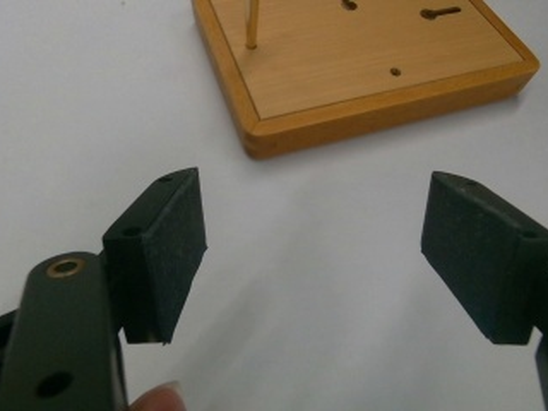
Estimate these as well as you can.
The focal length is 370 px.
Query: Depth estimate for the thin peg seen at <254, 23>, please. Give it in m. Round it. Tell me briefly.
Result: The thin peg seen at <254, 23> appears at a camera distance of 0.18m.
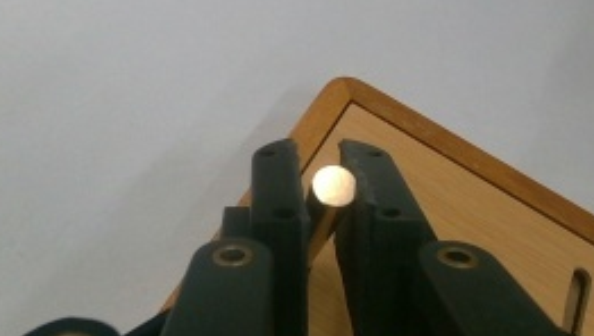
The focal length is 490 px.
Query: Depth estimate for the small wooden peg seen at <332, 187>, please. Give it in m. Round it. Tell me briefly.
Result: The small wooden peg seen at <332, 187> appears at a camera distance of 0.09m.
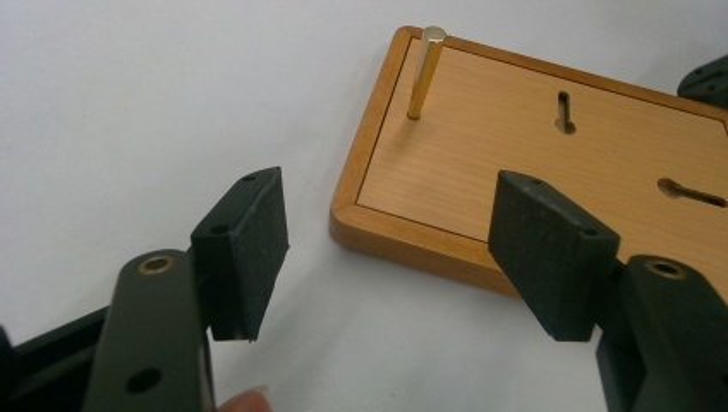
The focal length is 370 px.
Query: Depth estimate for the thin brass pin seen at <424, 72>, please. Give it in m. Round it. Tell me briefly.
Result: The thin brass pin seen at <424, 72> appears at a camera distance of 0.14m.
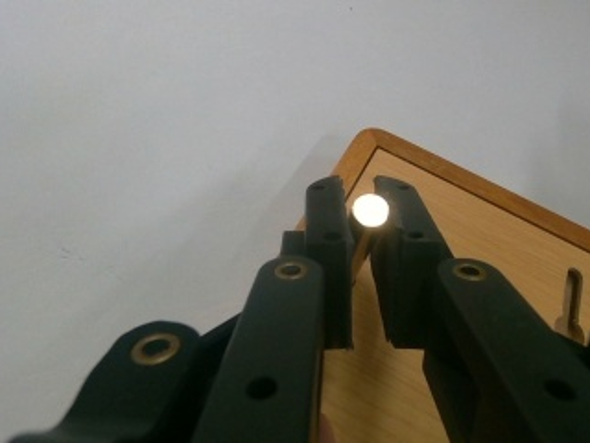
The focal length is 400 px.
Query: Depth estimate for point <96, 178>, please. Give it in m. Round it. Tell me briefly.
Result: Point <96, 178> appears at a camera distance of 0.13m.
